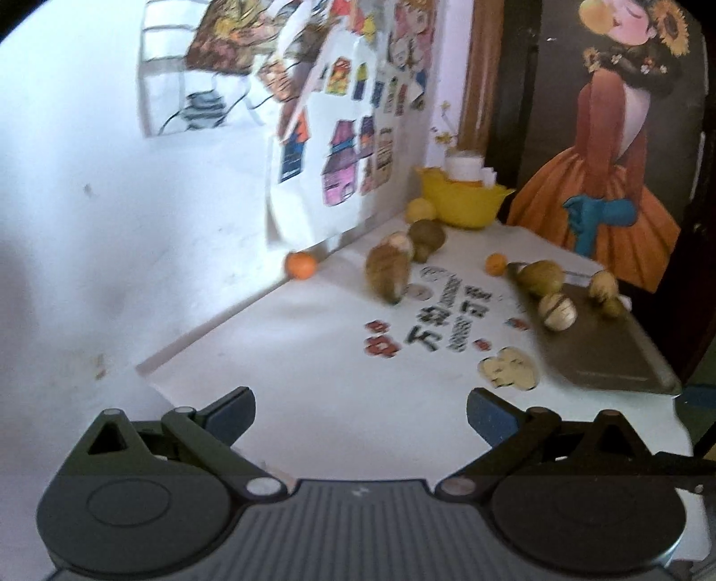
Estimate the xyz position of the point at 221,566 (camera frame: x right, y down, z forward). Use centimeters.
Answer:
(-2.1, 3.9, 3.6)

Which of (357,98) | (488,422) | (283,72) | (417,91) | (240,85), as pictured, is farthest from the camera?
(417,91)

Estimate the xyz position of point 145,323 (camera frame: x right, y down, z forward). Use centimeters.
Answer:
(-16.6, 1.0, 21.9)

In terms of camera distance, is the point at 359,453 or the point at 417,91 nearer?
the point at 359,453

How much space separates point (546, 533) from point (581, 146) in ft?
3.531

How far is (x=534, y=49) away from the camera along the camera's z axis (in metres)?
0.655

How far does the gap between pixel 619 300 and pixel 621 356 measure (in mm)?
153

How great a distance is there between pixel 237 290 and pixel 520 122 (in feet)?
3.088

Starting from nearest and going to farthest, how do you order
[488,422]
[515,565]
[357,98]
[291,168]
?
[515,565], [488,422], [291,168], [357,98]

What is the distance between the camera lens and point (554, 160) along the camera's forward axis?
2.624 ft

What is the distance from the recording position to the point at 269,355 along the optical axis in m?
0.271

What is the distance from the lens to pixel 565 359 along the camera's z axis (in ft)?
1.039

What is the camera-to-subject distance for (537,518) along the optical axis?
45 millimetres

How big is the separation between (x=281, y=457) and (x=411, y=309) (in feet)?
0.744

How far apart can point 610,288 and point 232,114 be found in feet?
1.793

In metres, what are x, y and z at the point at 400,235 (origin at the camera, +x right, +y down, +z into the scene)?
(0.055, -0.103, 0.447)

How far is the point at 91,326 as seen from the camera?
0.171 meters

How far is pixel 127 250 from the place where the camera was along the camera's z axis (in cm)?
18.5

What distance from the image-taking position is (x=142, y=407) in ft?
0.746

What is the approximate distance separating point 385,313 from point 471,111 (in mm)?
622

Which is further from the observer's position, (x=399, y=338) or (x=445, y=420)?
(x=399, y=338)

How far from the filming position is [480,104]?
0.645 metres

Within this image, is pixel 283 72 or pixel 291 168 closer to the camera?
pixel 283 72
